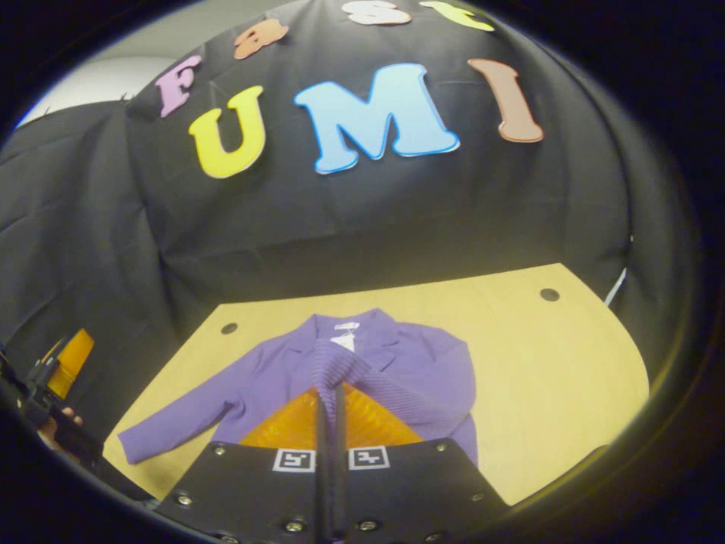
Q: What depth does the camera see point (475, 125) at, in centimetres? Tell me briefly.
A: The camera is separated from point (475, 125) by 41 cm.
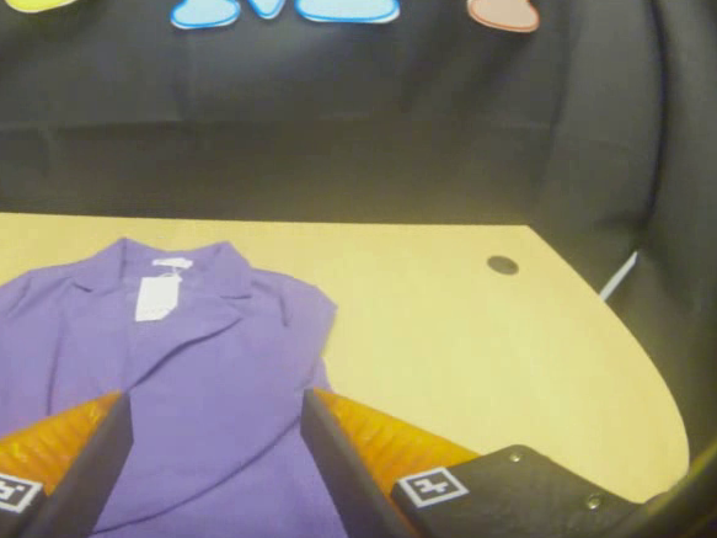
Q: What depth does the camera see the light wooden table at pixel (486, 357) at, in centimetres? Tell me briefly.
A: The camera is separated from the light wooden table at pixel (486, 357) by 41 cm.
